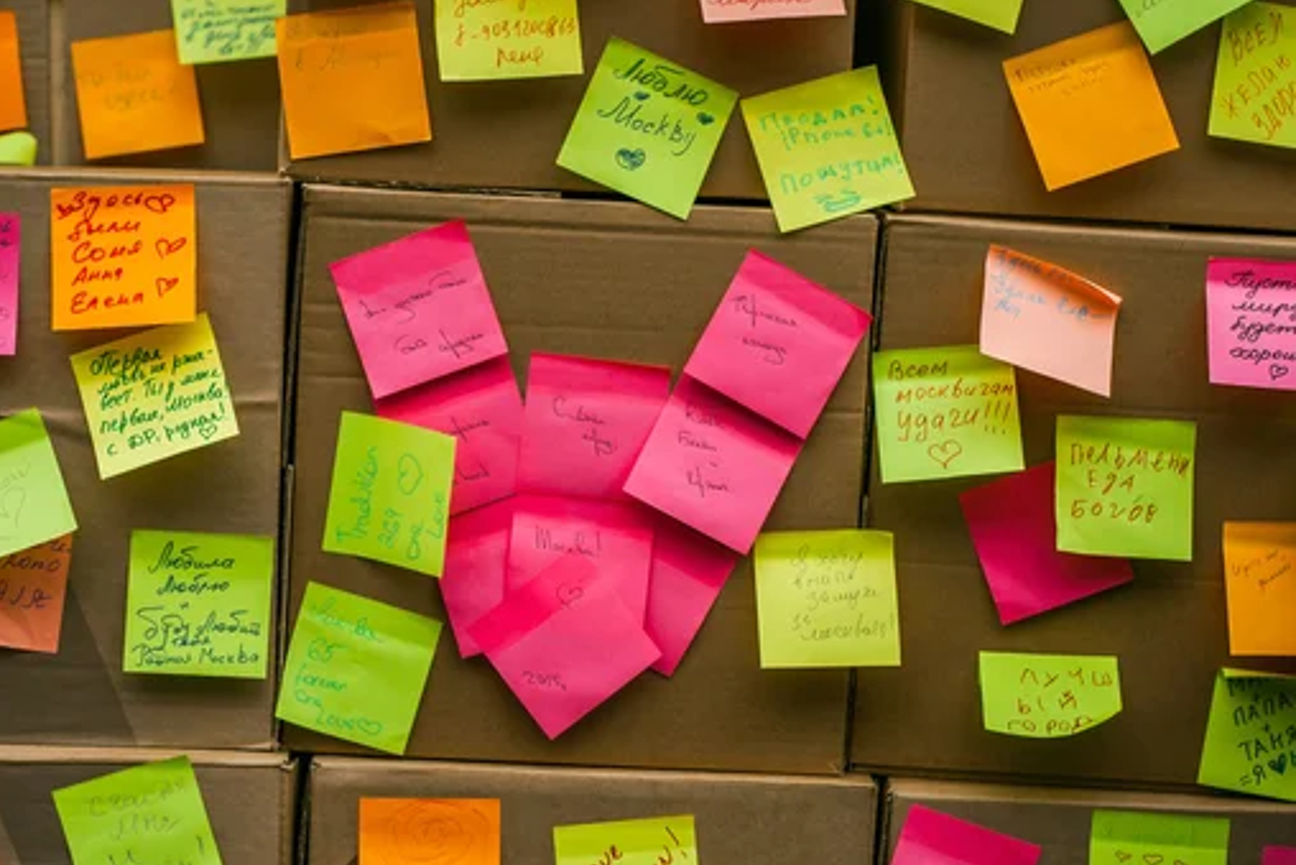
width of the green sticky note at pixel 646,128 (mm): 80
the sticky note at pixel 779,343_width (mm): 81
estimated width of the cardboard box at pixel 613,320 (mm): 333
